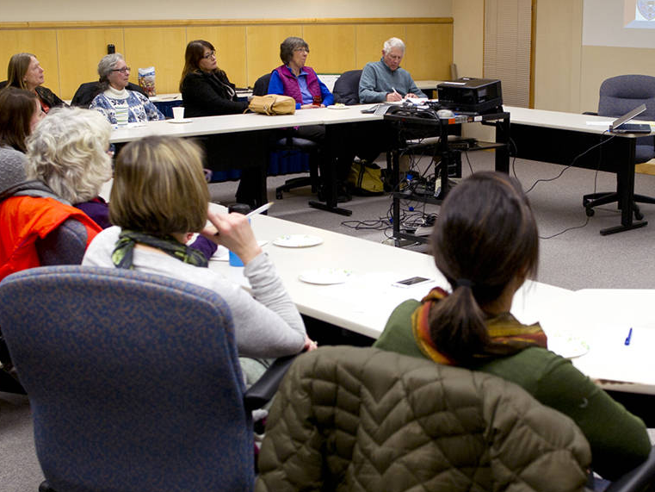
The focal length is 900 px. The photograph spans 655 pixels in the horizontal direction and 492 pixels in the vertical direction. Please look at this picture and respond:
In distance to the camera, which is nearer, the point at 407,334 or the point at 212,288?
the point at 407,334

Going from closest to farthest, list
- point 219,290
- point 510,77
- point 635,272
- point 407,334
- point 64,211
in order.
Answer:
point 407,334 → point 219,290 → point 64,211 → point 635,272 → point 510,77

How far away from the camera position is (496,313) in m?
1.50

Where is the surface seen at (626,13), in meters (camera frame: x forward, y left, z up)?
(7.83, -2.64, 2.05)

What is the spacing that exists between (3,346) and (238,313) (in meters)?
2.16

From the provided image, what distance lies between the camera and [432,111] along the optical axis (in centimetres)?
548

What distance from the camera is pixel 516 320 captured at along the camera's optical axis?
4.86 feet

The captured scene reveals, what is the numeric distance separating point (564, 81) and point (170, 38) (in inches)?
149

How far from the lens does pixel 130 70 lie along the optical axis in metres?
7.94

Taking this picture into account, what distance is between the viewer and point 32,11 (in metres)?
7.40

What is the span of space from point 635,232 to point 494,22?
4.03 meters

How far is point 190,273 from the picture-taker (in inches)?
75.7

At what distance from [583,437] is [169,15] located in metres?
7.36

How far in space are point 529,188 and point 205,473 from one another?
19.8 feet

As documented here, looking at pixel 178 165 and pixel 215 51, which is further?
pixel 215 51

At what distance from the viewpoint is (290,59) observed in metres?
7.00

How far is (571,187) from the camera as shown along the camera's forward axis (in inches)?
290

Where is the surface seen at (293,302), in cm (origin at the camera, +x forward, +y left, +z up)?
(223, 9, -14)

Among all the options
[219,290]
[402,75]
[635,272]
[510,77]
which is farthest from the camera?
[510,77]

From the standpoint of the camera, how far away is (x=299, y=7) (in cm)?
879

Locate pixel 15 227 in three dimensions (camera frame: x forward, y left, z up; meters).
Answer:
(2.63, 0.92, 0.05)

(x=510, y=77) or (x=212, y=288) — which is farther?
(x=510, y=77)

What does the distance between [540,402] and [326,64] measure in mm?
7949
